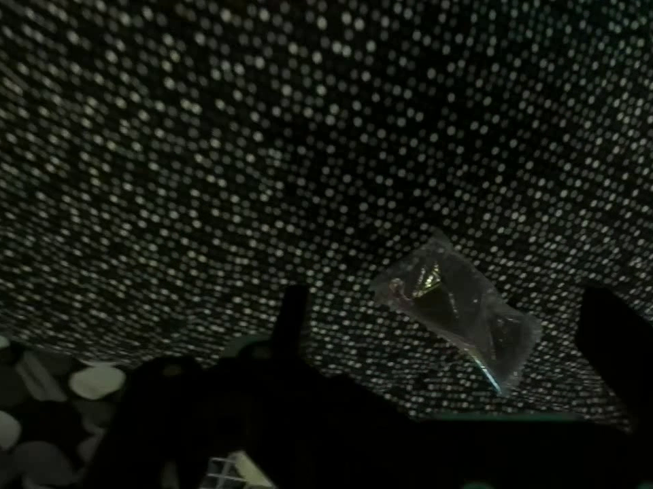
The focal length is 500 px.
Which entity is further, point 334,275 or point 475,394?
point 475,394

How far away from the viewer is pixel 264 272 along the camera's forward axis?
30.2 cm

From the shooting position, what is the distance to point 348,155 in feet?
0.89

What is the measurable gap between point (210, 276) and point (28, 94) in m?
0.13

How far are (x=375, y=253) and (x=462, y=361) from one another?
0.14 metres

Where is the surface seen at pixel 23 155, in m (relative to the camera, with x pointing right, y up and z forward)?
(-0.163, 0.048, 0.277)

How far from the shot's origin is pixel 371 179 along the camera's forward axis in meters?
0.28

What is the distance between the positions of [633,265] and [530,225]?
100mm

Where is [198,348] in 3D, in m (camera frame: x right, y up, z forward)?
(-0.088, -0.072, 0.346)

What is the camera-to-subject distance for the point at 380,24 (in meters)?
0.24

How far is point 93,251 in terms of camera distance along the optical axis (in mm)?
304

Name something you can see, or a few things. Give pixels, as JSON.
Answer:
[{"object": "clear plastic bag", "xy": [458, 313]}]

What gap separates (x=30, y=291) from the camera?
1.089ft

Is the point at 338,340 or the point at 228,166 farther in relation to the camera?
the point at 338,340

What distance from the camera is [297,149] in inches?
10.48

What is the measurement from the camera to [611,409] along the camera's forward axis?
45.3cm

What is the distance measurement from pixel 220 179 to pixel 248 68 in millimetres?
60

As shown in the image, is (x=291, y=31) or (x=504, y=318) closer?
(x=291, y=31)
